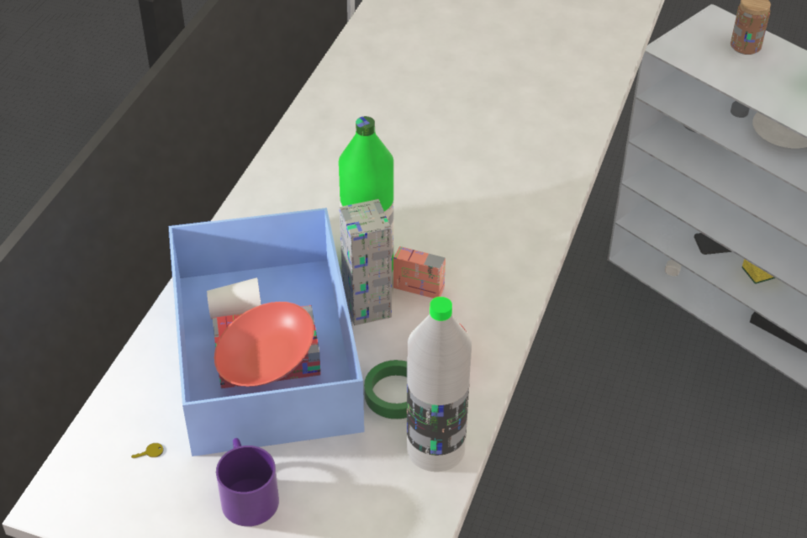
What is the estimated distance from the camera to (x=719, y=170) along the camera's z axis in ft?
10.162

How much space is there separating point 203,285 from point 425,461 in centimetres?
52.9

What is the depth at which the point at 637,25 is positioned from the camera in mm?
2709

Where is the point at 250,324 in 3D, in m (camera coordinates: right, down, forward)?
(-0.237, 0.086, 1.977)

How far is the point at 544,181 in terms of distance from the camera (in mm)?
2351

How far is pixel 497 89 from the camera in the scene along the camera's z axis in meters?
2.548

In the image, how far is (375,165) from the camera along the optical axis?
6.541ft

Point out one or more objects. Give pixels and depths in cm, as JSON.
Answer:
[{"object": "mug", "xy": [247, 477], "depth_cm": 186.7}]

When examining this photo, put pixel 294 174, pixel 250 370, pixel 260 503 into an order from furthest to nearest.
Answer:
pixel 294 174, pixel 250 370, pixel 260 503

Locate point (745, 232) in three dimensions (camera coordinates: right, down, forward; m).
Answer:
(0.839, -0.090, 3.141)

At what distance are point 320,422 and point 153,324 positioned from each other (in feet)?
1.212

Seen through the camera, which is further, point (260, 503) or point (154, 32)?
point (154, 32)

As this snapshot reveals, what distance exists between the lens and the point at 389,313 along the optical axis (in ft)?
6.882

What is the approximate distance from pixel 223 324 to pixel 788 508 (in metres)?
1.536

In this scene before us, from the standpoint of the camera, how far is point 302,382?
2.003 meters

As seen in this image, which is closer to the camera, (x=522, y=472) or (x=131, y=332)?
(x=131, y=332)

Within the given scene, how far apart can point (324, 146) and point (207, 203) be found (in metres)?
0.399

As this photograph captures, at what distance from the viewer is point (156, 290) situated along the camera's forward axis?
2.565 metres
